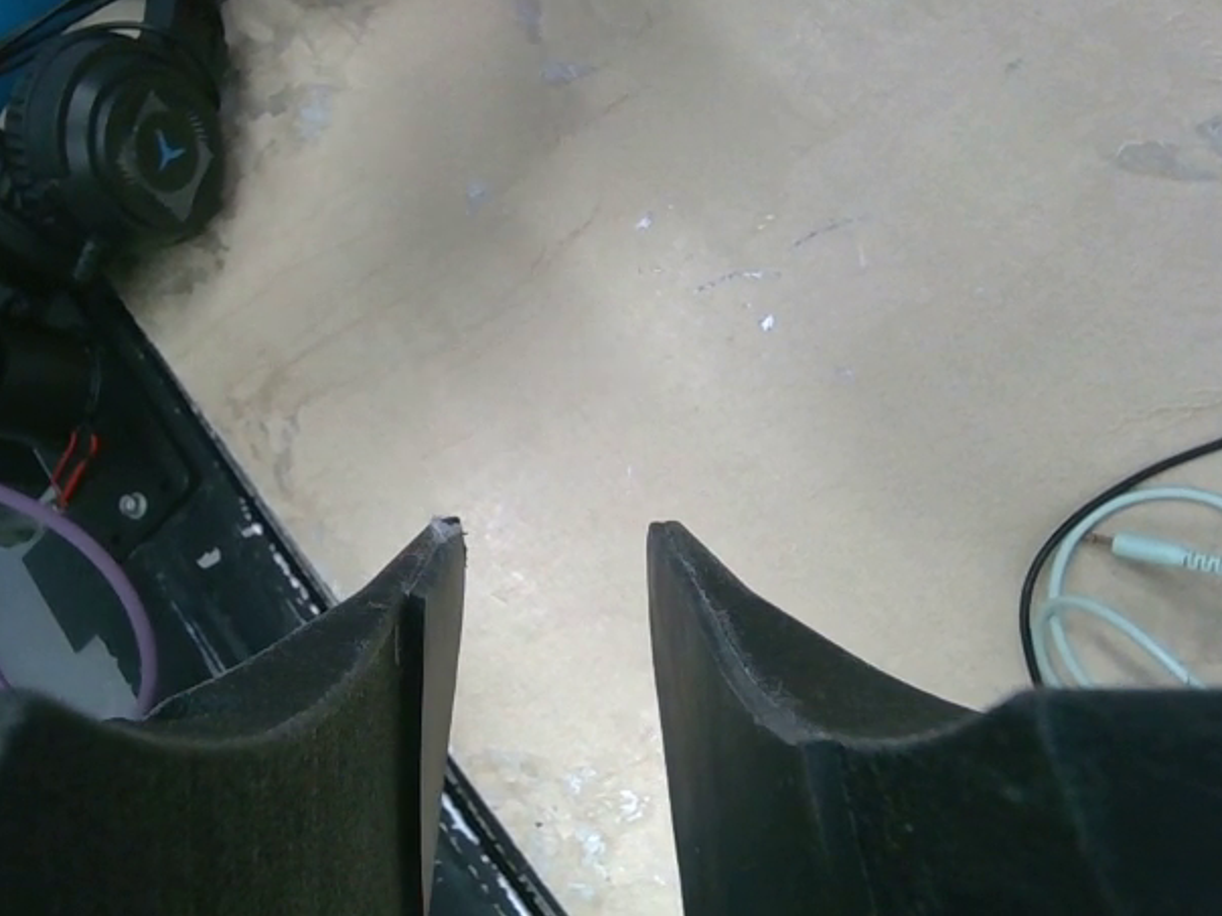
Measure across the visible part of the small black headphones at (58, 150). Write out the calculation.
Real size ≈ 14.1 cm
Edges: (58, 7), (58, 286)
Size in the image = 286 - 7 = 279 px
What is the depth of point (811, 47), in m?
0.371
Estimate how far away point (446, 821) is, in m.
0.388
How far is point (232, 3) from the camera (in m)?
0.479
